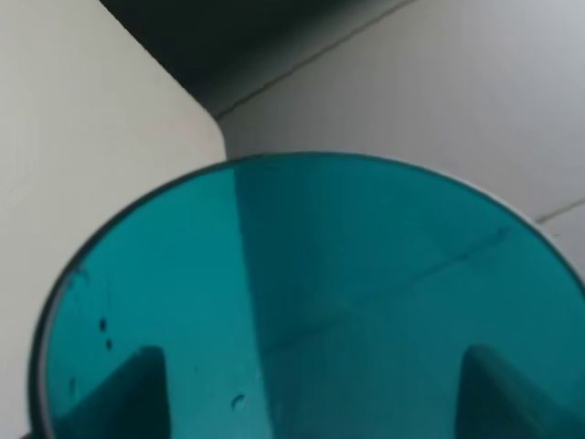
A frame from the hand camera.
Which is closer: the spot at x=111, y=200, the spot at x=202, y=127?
the spot at x=111, y=200
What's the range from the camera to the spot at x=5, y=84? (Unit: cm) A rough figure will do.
about 35 cm
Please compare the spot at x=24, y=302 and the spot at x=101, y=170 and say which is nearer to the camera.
the spot at x=24, y=302
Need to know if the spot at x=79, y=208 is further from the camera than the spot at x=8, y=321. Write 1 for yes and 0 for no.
1
